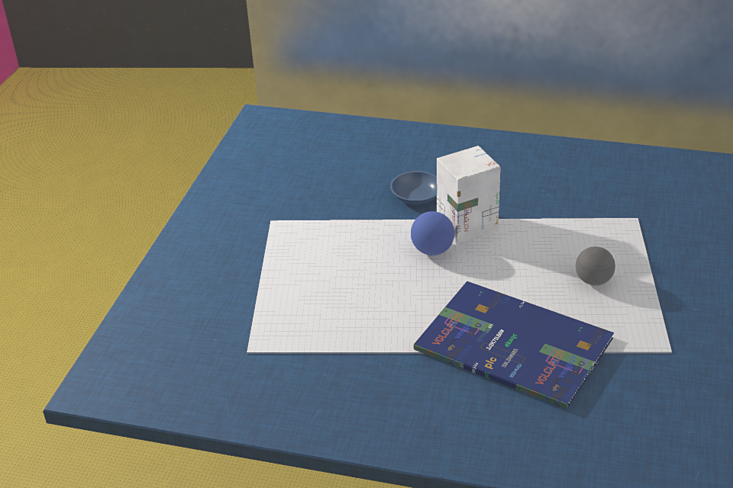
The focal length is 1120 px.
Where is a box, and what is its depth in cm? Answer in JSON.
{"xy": [469, 193], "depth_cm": 167.7}
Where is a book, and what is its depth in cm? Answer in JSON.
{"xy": [515, 343], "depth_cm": 153.2}
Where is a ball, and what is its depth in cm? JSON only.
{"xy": [432, 233], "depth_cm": 166.4}
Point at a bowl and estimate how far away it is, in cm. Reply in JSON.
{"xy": [414, 187], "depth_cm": 185.2}
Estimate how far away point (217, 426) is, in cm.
145.0
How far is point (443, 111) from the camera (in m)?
2.101
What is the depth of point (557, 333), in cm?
154.5
